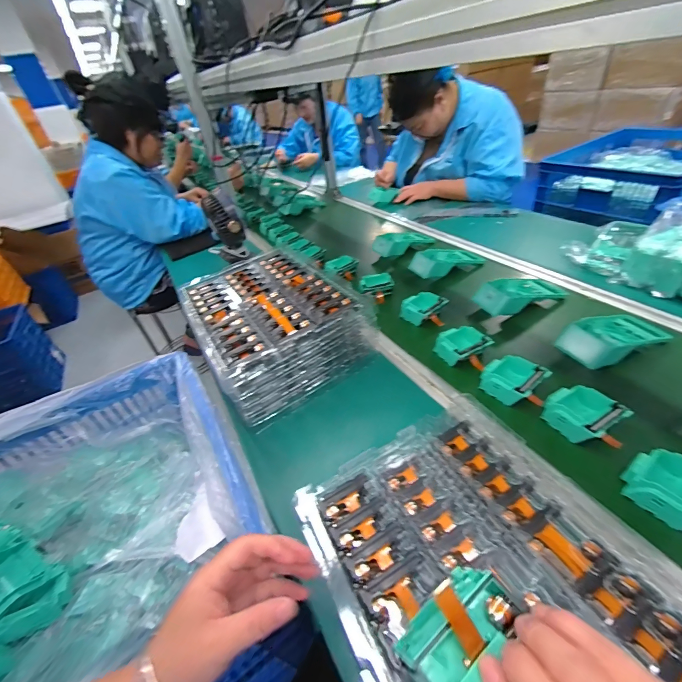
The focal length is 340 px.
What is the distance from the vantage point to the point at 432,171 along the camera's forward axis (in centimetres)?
133.3

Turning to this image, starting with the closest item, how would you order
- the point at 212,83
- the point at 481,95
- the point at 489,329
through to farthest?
the point at 489,329 → the point at 212,83 → the point at 481,95

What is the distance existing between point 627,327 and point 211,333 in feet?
2.49

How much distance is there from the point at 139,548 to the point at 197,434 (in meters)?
0.18

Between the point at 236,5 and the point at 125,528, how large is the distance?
191.3 cm

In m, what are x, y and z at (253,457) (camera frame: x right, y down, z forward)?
(-0.149, 0.197, 0.570)

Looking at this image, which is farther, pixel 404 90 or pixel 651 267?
pixel 404 90

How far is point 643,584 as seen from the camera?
0.31m

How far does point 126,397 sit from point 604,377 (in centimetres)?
86.3

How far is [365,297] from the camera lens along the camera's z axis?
602 millimetres

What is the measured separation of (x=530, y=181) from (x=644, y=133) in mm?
822

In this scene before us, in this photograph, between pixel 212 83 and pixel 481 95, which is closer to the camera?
pixel 212 83

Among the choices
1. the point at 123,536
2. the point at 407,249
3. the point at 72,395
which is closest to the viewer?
the point at 123,536

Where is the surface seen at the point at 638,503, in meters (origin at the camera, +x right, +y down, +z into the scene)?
(0.352, 0.192, 0.399)

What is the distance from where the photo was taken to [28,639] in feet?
1.40

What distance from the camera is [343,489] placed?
15.76 inches

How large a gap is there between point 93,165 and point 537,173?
1744 millimetres

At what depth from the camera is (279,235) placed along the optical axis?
47.23 inches

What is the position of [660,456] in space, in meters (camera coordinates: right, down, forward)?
(0.395, 0.143, 0.416)

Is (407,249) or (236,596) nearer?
(236,596)

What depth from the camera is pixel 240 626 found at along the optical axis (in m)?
0.24

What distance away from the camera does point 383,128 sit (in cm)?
126.8

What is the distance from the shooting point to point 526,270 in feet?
2.80
